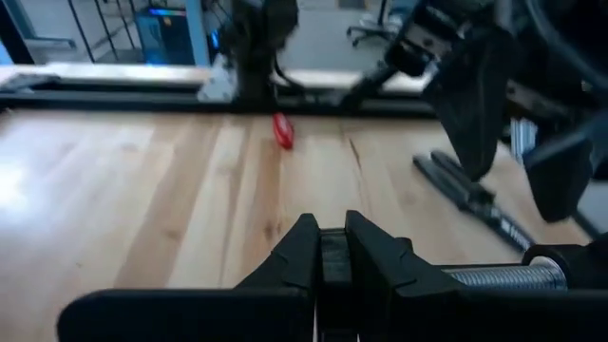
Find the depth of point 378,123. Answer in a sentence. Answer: From the lens, point 378,123 is about 0.46 m away.
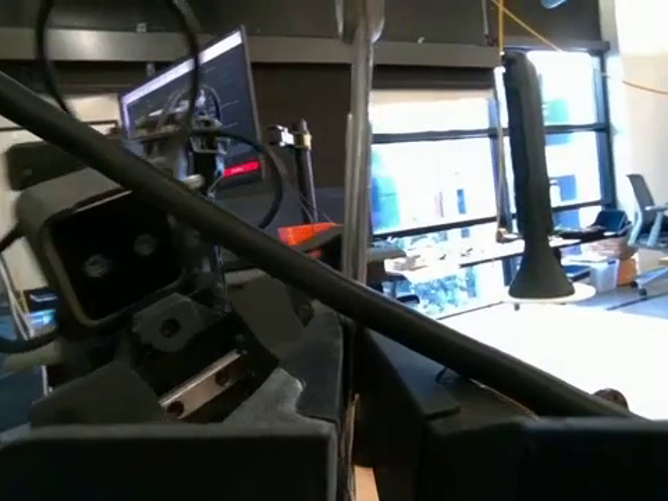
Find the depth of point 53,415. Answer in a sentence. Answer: From the lens, point 53,415 is about 0.12 m away.
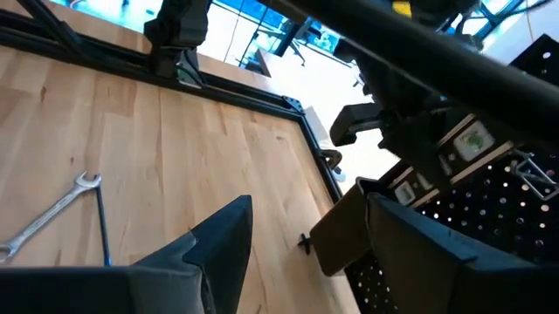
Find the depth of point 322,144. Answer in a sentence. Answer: From the lens, point 322,144 is about 0.74 m away.
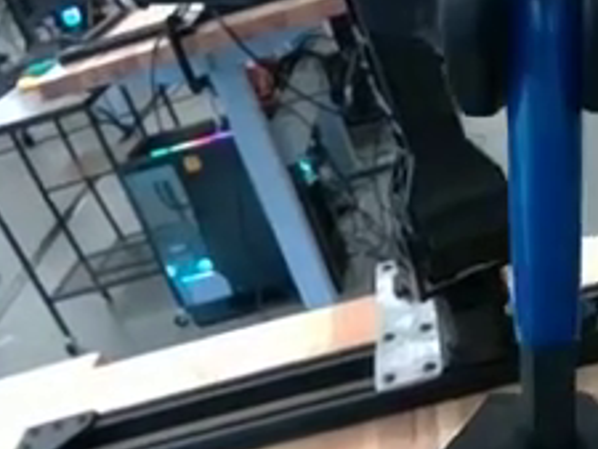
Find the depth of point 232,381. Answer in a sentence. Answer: From the lens, point 232,381 is about 0.70 m away.
